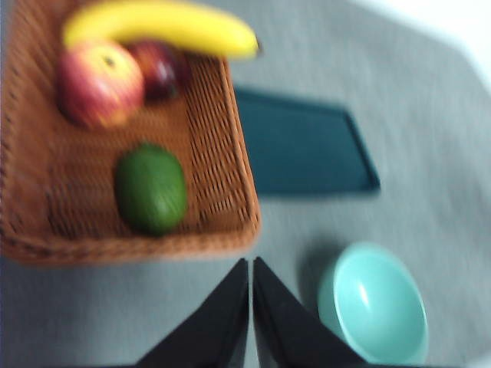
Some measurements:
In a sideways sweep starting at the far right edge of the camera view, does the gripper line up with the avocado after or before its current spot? After.
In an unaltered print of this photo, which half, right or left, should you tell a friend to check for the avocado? Left.
